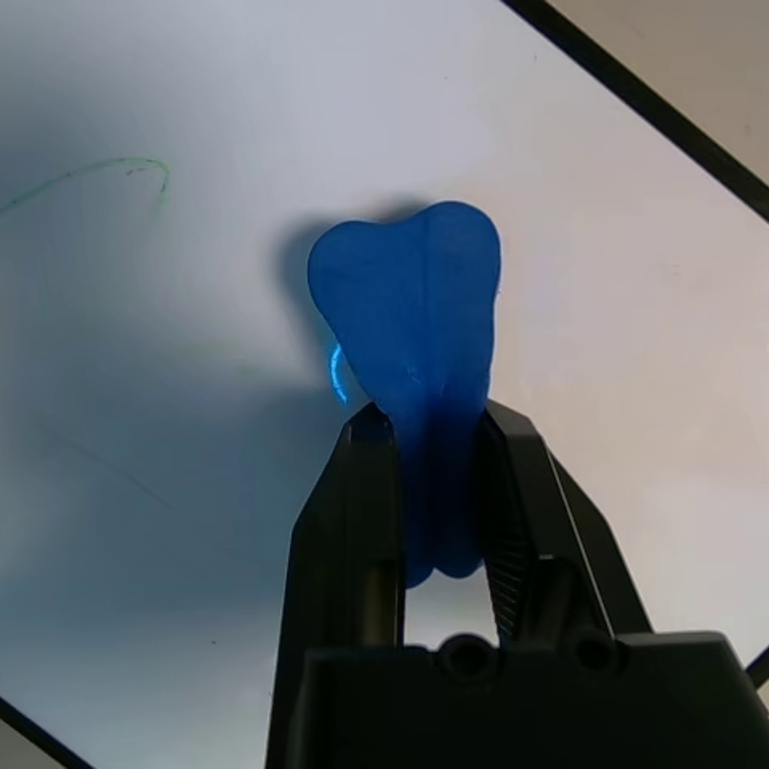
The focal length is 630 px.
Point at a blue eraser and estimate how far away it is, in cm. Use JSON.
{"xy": [417, 327], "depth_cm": 12.0}
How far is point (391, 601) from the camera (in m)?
0.078
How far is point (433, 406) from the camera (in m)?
0.123
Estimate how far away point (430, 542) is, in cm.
12.8
